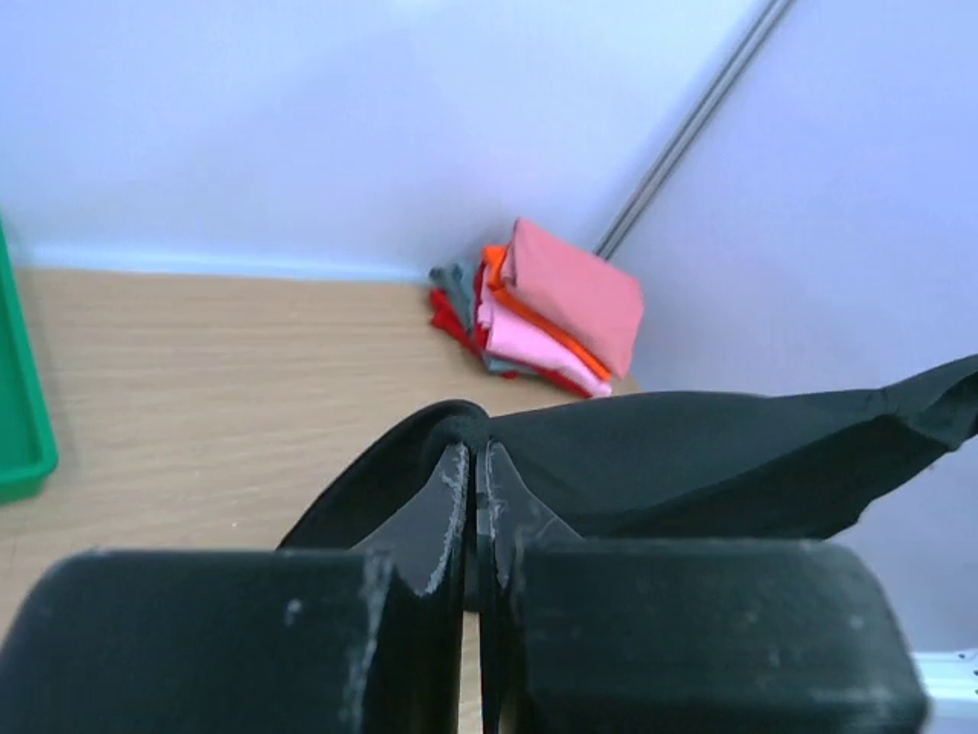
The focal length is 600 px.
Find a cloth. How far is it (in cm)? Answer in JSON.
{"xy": [582, 294], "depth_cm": 95.4}
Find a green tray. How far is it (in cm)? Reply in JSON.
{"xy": [28, 451], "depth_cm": 57.0}
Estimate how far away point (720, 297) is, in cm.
102.0
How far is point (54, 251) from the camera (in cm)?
74.6
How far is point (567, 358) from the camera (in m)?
0.930
